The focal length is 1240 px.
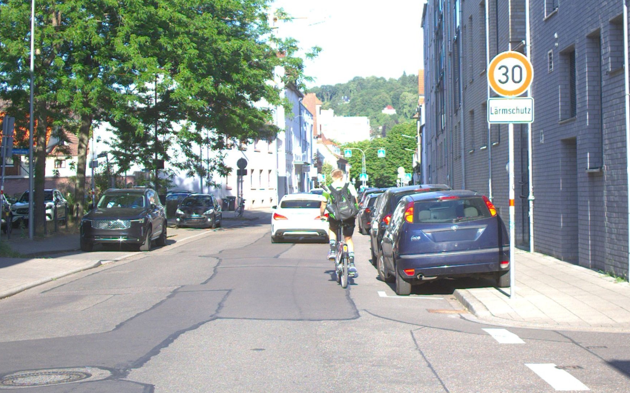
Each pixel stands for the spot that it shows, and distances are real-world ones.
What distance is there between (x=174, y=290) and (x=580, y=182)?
28.0ft

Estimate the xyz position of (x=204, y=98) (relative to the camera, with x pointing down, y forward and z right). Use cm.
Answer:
(-374, 4761, -424)

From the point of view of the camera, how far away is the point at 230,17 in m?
46.6

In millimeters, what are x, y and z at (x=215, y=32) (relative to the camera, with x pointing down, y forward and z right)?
(-5321, 40312, -3241)

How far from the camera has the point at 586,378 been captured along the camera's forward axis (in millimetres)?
9391

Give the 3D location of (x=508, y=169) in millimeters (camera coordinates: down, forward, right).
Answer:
(-706, 32007, 5020)

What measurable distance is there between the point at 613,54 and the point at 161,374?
11.9m

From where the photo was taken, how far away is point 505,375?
976cm

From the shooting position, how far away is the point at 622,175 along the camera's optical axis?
736 inches

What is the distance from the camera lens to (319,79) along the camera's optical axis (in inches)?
1871

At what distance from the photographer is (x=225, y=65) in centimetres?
4552

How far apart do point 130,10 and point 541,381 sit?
119 ft

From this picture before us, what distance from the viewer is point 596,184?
67.6ft

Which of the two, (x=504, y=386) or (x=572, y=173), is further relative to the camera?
(x=572, y=173)

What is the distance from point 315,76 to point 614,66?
28.8 m

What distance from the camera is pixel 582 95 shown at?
23064mm

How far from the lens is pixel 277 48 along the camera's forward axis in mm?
44949

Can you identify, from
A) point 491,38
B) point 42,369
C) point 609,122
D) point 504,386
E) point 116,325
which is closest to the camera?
point 504,386

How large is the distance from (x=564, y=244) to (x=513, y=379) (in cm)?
1474

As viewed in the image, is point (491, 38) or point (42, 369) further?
point (491, 38)

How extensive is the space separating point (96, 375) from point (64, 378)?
28 centimetres

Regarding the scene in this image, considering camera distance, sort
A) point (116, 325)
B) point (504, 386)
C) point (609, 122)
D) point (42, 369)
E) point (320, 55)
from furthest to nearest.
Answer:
point (320, 55), point (609, 122), point (116, 325), point (42, 369), point (504, 386)

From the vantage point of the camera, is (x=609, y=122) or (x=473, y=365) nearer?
(x=473, y=365)
